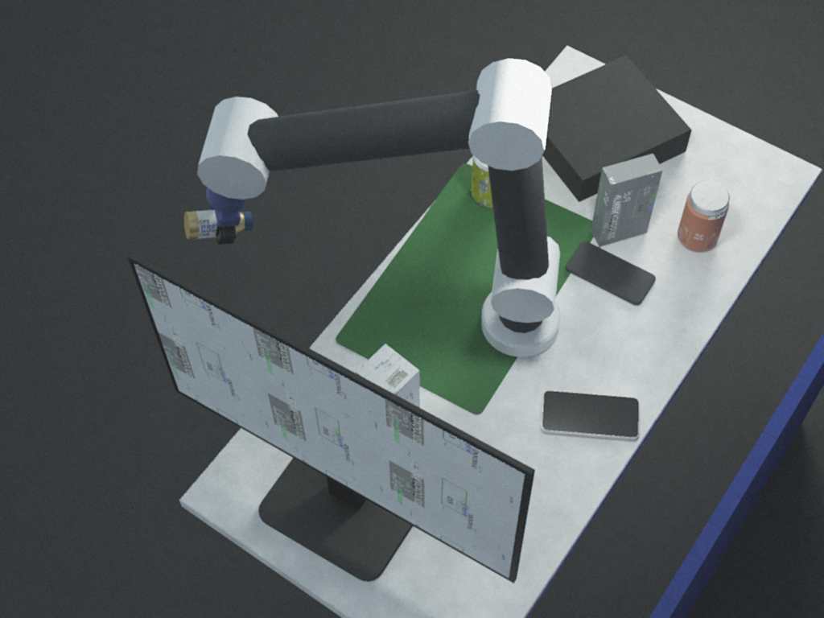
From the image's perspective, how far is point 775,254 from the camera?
3176 millimetres

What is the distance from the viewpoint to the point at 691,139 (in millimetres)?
2314

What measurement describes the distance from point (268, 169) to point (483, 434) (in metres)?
0.55

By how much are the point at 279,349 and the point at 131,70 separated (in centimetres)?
217.1

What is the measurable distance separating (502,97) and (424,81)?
75.45 inches

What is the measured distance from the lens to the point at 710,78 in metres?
3.49

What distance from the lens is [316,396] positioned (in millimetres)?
1634

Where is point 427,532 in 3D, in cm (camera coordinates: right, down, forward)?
(2.2, 32.0, 180.1)

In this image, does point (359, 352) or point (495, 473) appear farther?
point (359, 352)

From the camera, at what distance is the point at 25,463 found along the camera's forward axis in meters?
2.89

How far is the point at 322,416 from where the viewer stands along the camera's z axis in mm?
1678

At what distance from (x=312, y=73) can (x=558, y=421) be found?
180.7cm

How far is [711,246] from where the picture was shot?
2172mm

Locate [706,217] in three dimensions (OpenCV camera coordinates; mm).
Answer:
(492, -152, 2095)

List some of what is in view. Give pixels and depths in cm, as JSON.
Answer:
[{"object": "jar", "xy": [703, 216], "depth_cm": 209.5}, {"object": "phone", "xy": [591, 414], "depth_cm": 200.7}]

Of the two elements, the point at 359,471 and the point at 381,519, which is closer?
the point at 359,471

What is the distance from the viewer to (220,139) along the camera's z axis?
1.75m

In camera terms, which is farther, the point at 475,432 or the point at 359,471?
the point at 475,432
